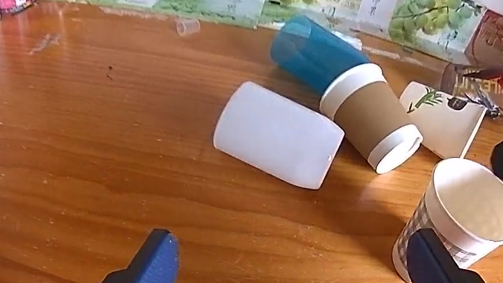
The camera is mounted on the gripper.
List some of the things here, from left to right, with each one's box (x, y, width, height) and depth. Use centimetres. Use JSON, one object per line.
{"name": "white plastic cup", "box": [213, 81, 130, 108], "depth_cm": 27.0}
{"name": "blue plastic cup", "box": [270, 16, 99, 81], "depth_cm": 38.0}
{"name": "white paper cup", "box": [400, 81, 86, 78], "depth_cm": 33.4}

